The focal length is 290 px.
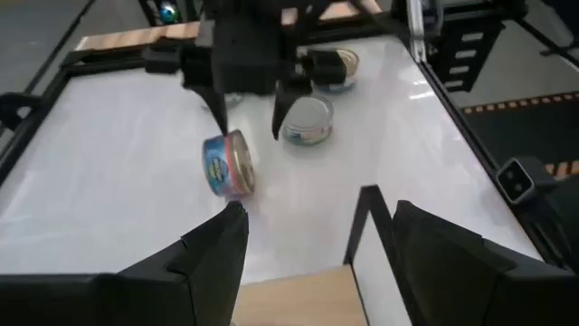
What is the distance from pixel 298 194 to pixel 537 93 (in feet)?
6.468

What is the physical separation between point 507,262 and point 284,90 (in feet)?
0.815

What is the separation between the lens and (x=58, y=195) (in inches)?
17.27

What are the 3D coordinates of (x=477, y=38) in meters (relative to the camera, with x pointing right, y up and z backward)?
(0.418, 0.288, -0.656)

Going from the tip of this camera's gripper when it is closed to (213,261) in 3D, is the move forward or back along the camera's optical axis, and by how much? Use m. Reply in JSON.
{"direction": "back", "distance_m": 0.038}

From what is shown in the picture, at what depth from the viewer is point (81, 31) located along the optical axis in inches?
103.25

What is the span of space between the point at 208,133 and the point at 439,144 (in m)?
0.368

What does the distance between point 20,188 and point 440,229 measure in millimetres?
598

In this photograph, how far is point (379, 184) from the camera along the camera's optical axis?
1.324 feet

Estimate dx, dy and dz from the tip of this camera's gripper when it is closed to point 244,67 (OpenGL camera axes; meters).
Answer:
(-0.045, 0.090, -0.102)

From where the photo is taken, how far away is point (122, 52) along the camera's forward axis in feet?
2.194

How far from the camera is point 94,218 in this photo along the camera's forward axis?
1.337 ft

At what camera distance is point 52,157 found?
492mm

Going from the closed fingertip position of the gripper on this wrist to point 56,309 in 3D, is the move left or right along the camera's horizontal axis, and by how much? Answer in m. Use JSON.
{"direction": "left", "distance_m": 0.040}

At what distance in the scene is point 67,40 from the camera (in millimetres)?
2548

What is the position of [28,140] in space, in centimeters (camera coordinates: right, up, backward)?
(-47.3, 4.5, -51.9)

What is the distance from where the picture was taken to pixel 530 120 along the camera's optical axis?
5.034 feet

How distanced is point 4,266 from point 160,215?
0.197 m

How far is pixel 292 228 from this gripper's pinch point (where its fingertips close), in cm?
27.0

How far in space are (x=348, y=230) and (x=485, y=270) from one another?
1.020ft

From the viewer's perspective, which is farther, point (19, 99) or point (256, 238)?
point (19, 99)

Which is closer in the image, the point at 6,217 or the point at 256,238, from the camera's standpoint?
the point at 256,238

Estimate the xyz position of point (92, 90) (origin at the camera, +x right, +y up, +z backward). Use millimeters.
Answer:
(-418, 158, -606)

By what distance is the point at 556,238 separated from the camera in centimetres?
32.1

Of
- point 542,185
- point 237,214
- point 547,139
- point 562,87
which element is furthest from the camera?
point 562,87

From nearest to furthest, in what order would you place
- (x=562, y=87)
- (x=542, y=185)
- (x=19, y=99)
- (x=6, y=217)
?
(x=542, y=185) < (x=6, y=217) < (x=19, y=99) < (x=562, y=87)

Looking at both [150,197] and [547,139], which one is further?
[547,139]
